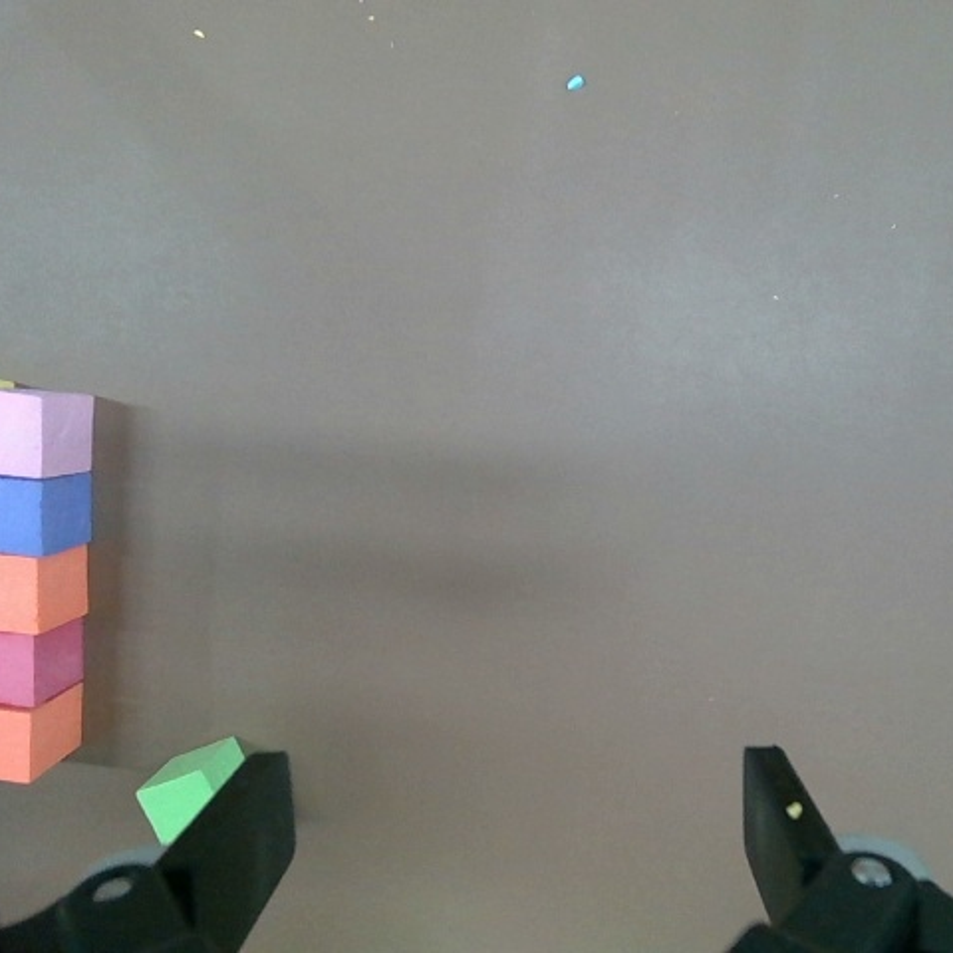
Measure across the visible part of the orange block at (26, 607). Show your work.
Actual size: about 6.0 cm
Opposite edges: (24, 557), (28, 635)
Apparent size = sqrt((28 - 24)^2 + (635 - 557)^2) = 78 px
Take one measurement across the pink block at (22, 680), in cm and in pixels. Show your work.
Actual size: about 5.8 cm
Opposite edges: (19, 634), (25, 707)
Apparent size = sqrt((25 - 19)^2 + (707 - 634)^2) = 73 px
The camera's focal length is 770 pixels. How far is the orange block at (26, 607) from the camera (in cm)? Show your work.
Distance = focal length * actual size / apparent size = 770 * 6.0 / 78 = 59.2 cm
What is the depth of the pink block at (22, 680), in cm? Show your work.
Distance = focal length * actual size / apparent size = 770 * 5.8 / 73 = 61.2 cm
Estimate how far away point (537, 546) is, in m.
0.623
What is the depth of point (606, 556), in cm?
62.2
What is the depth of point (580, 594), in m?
0.626
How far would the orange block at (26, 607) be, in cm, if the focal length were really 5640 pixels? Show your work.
Distance = focal length * actual size / apparent size = 5640 * 6.0 / 78 = 433.8 cm
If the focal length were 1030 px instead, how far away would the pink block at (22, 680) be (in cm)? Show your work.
Distance = focal length * actual size / apparent size = 1030 * 5.8 / 73 = 81.8 cm
